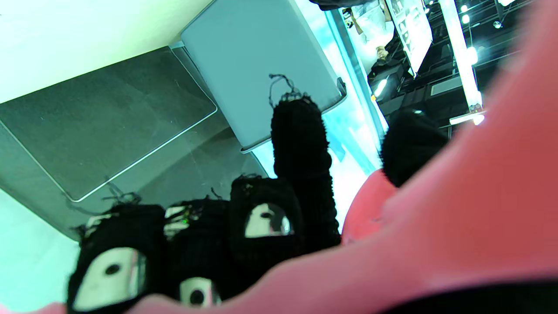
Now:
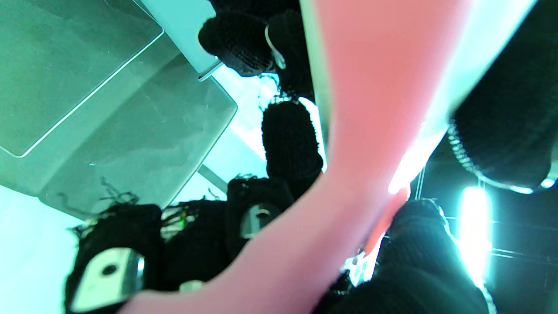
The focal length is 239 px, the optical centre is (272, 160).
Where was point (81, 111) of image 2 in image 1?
[138, 167]
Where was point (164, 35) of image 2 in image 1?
[218, 112]
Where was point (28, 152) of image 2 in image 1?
[83, 198]
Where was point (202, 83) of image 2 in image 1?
[242, 155]
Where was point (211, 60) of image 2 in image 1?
[259, 136]
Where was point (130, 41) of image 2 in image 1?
[189, 115]
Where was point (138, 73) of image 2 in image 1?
[191, 140]
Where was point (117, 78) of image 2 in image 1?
[173, 143]
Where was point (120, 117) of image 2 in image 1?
[168, 176]
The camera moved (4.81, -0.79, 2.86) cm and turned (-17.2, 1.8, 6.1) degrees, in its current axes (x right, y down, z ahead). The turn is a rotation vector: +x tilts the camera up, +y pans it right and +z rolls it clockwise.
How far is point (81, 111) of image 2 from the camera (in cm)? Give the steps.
Match in image 1: (138, 167)
Lens distortion: small
With the camera's turn undone = (138, 167) rotated by (17.2, -1.8, -6.1) degrees = (122, 109)
Shift in x = 122 − 81 = 41 px
Pixels from centre = 122 − 272 = -150 px
Depth = (focal length × move right − pixels from centre × move ahead) ÷ shift = (239 × 4.81 − (-150) × 2.86) ÷ 41 = (1149.59 − (-429)) ÷ 41 = 1578.59 ÷ 41 = 38.5 cm
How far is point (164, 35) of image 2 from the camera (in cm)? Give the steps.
Match in image 1: (218, 112)
Lens distortion: small
With the camera's turn undone = (218, 112) rotated by (17.2, -1.8, -6.1) degrees = (194, 37)
Shift in x = 194 − 164 = 30 px
Pixels from centre = 194 − 272 = -78 px
Depth = (focal length × move right − pixels from centre × move ahead) ÷ shift = (239 × 4.81 − (-78) × 2.86) ÷ 30 = (1149.59 − (-223.08)) ÷ 30 = 1372.67 ÷ 30 = 45.8 cm
